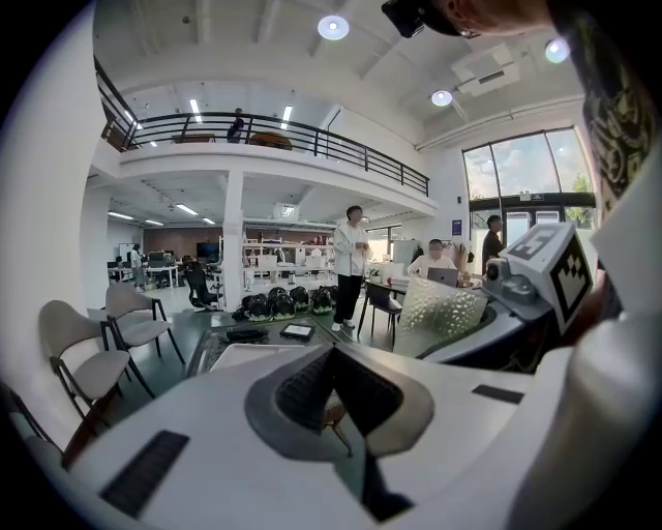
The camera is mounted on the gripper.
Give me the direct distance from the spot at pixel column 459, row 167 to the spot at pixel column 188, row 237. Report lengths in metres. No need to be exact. 9.9 metres
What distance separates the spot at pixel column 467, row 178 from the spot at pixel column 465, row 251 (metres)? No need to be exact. 2.2 metres
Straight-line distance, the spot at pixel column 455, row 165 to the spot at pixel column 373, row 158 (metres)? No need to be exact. 2.7 metres
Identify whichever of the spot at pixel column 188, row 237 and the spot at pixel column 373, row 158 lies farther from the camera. the spot at pixel column 188, row 237
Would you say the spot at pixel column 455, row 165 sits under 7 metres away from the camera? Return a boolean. true
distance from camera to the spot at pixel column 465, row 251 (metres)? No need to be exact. 3.3 metres
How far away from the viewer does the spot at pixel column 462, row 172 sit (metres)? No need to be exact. 3.4 metres
